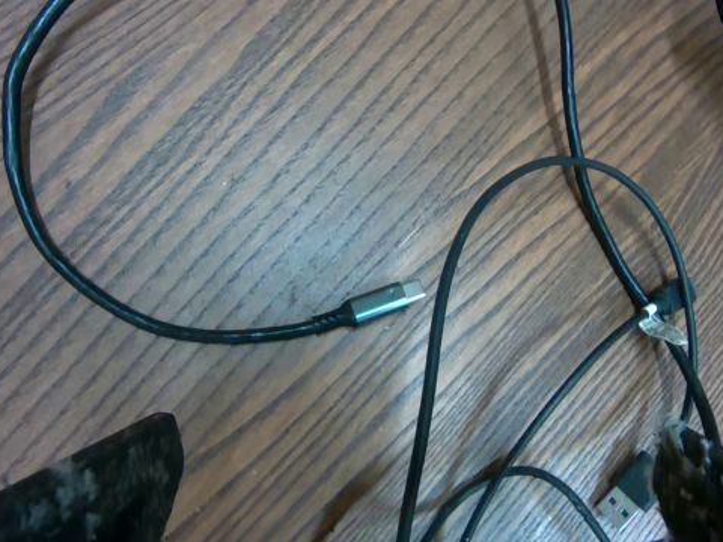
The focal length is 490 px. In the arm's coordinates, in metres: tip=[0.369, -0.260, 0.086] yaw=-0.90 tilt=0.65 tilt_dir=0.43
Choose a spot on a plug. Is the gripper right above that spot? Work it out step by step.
Plug: pixel (628, 499)
Spot straight below the gripper: (377, 401)
Offset right in the picture ≈ 0.100 m
Offset up in the picture ≈ -0.037 m
Picture right, in the arm's axes = (cos(yaw), sin(yaw)) = (cos(-0.90), sin(-0.90)) = (0.622, -0.783)
Picture up, in the arm's axes = (-sin(yaw), cos(yaw)) = (0.783, 0.622)
Move = offset right × picture right + offset up × picture up = 0.100 × (0.622, -0.783) + (-0.037) × (0.783, 0.622) = (0.033, -0.101) m
New position = tip + move = (0.369, -0.260) + (0.033, -0.101) = (0.402, -0.361) m
Distance to move = √(0.033² + (-0.101)²) = 0.106 m
Lined up (within 0.02 m)? 0.106 ≥ 0.02, so no
